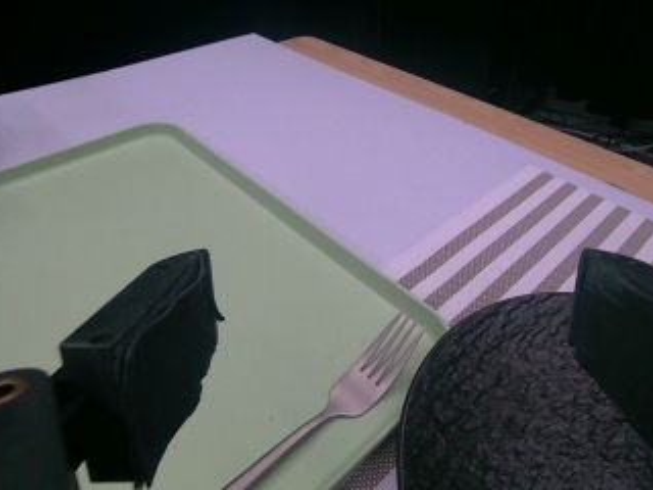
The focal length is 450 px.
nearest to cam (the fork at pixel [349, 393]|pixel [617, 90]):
the fork at pixel [349, 393]
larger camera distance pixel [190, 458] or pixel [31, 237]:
pixel [31, 237]
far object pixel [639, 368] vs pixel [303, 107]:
pixel [303, 107]
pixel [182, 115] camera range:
49.7 cm
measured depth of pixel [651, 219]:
33.4 cm
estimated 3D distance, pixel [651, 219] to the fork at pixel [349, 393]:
28.2 cm
